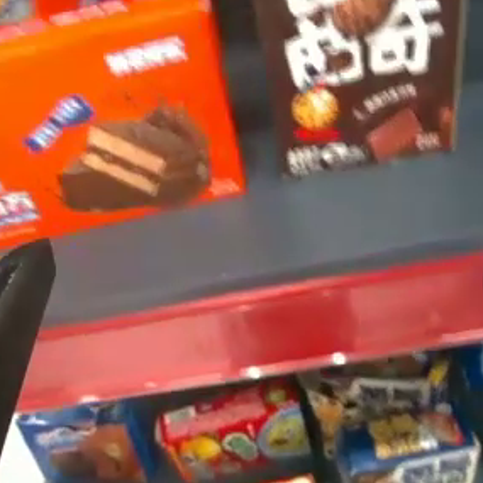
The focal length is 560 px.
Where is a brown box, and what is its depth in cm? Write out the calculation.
Pixel: (363, 41)
Endpoints: (270, 80), (458, 80)
Size in pixels = 458 − 270 = 188 px
Real size ≈ 8.5 cm
Depth = focal length × real size ÷ size in pixels = 560 × 8.5 ÷ 188 = 25.3 cm
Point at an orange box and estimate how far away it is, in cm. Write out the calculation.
Pixel: (43, 129)
Endpoints: (17, 25), (66, 233)
Size in pixels = √((66 − 17)² + (233 − 25)²) = 214 px
Real size ≈ 9.9 cm
Depth = focal length × real size ÷ size in pixels = 560 × 9.9 ÷ 214 = 25.9 cm
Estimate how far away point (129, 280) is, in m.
0.255
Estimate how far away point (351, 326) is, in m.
0.242
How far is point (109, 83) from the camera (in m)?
0.238
